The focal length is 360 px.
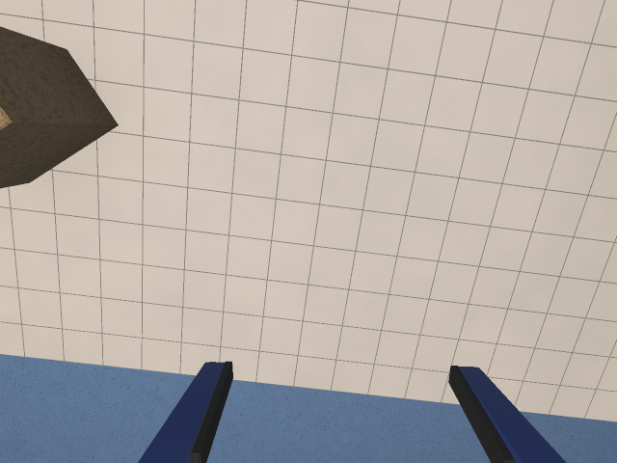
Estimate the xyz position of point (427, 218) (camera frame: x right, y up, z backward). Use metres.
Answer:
(0.073, 0.008, -0.218)

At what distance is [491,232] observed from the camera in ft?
0.725

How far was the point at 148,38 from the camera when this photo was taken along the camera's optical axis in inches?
7.49

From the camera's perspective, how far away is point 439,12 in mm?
188

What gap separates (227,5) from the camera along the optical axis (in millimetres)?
186

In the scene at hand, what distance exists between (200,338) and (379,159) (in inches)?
6.47

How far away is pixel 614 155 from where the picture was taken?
209 millimetres

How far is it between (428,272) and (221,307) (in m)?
0.136

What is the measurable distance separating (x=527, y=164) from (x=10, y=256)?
0.321m

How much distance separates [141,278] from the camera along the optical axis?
0.227 m

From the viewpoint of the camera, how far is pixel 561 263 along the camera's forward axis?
8.93 inches

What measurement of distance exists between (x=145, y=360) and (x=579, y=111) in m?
0.310

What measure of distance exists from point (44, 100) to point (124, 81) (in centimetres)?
5.3

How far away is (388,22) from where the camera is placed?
18.9 centimetres

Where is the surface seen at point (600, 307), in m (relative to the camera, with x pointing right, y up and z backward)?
(0.191, -0.050, -0.235)

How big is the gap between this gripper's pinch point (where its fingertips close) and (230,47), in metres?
0.171

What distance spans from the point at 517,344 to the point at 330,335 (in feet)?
0.417

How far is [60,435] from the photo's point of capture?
141.9 cm

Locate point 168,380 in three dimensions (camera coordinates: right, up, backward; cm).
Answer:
(-53.4, -56.9, -135.3)
